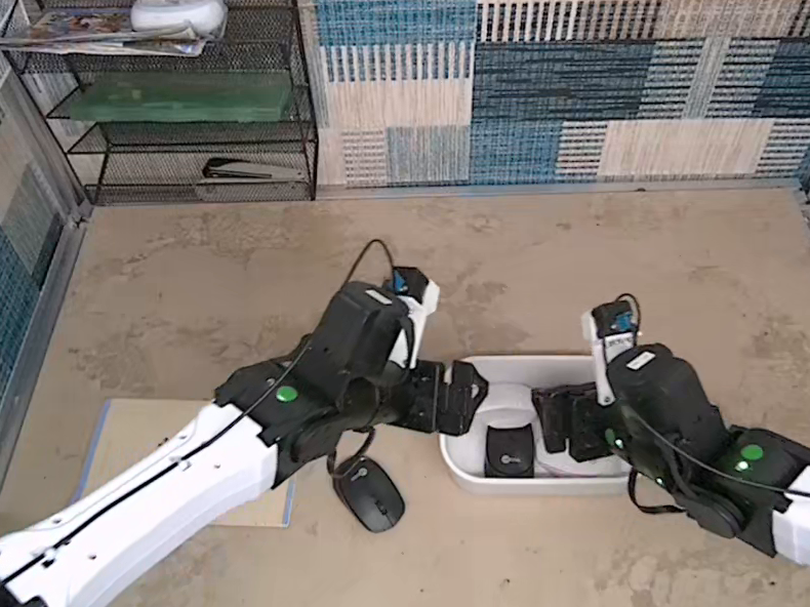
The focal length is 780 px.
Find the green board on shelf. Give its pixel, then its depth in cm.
(177, 97), 98.6 cm
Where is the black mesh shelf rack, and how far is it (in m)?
(184, 85), 1.100 m
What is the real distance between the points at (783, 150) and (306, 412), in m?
0.971
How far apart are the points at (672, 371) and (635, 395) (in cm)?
3.4
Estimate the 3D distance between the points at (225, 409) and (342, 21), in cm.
65.0
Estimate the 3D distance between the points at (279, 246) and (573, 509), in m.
0.565
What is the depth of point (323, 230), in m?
1.201
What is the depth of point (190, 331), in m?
1.062
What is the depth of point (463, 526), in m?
0.896
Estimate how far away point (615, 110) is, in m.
1.165
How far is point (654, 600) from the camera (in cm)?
84.5
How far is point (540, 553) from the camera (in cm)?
87.8
